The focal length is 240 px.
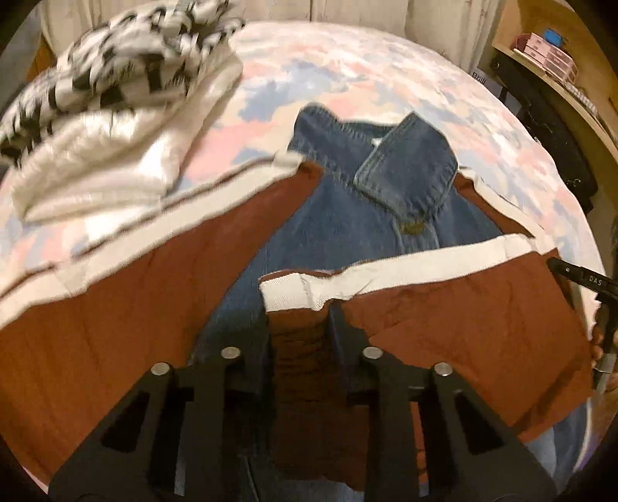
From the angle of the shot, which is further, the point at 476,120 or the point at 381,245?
the point at 476,120

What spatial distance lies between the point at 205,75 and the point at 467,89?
0.75 metres

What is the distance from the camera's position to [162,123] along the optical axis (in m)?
0.18

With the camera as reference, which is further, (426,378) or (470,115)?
(470,115)

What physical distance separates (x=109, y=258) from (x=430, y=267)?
0.24 meters

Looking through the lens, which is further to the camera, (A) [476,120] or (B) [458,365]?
(A) [476,120]

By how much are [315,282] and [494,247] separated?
0.597 ft

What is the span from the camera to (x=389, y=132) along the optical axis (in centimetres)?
22.4

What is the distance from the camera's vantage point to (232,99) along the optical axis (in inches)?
10.62

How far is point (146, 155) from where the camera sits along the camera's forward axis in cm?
16.8

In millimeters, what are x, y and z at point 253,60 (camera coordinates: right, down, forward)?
(-102, -367, 362)

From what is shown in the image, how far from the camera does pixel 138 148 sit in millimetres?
162

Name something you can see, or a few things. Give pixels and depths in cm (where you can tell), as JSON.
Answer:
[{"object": "folded white padded garment", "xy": [108, 170], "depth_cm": 14.9}, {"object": "black-and-white patterned garment", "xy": [128, 62]}, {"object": "denim jacket", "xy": [348, 201], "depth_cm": 18.2}, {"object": "bed", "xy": [348, 77], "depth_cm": 35.2}]

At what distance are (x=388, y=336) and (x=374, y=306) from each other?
2.1 centimetres

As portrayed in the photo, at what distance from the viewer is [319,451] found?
8.7cm

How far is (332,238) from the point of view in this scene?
16.5 centimetres

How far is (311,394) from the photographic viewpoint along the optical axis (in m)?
0.11

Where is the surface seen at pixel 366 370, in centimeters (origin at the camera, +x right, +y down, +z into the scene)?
(2.1, 4.3, 7.3)
